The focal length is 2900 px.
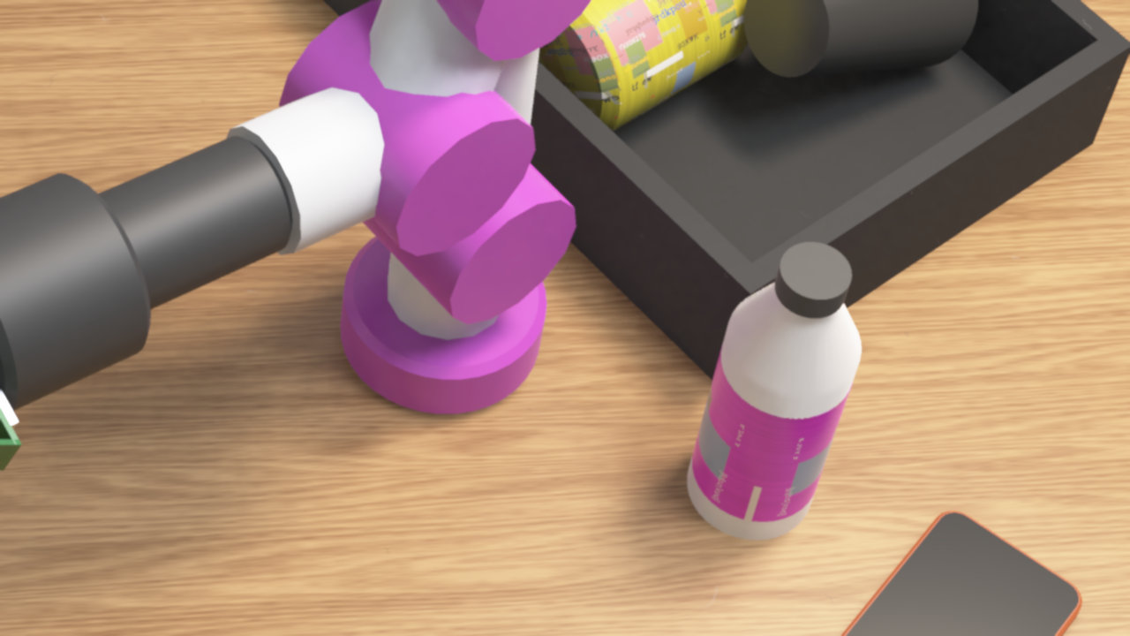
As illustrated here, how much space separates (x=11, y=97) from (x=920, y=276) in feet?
1.475

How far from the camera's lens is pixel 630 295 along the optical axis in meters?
1.374

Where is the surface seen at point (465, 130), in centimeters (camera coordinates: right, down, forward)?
(-3.8, -7.3, 112.3)

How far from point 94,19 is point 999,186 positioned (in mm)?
456

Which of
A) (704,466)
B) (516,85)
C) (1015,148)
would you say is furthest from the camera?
(1015,148)

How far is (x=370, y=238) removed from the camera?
1380mm

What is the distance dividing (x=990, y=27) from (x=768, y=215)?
0.531 ft

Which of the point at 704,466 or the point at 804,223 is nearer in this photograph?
the point at 704,466

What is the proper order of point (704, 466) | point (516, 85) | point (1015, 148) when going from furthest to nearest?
1. point (1015, 148)
2. point (704, 466)
3. point (516, 85)

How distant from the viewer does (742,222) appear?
1.410 metres

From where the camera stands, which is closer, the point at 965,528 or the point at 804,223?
the point at 965,528

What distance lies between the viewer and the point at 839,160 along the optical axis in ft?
4.730

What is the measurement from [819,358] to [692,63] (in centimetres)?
24.5

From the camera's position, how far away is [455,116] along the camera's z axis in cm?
112.6

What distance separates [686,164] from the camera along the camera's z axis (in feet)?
4.684

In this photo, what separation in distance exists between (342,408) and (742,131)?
0.265 metres

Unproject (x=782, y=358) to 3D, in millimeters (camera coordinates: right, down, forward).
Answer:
(91, 17, 1208)

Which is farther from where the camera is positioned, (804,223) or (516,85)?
(804,223)

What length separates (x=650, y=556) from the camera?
1.291m

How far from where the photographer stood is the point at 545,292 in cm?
133.4

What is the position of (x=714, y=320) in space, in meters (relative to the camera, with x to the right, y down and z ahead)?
(0.068, 0.001, 1.326)

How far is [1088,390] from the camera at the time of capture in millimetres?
1377

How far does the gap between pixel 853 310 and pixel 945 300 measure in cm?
4.7
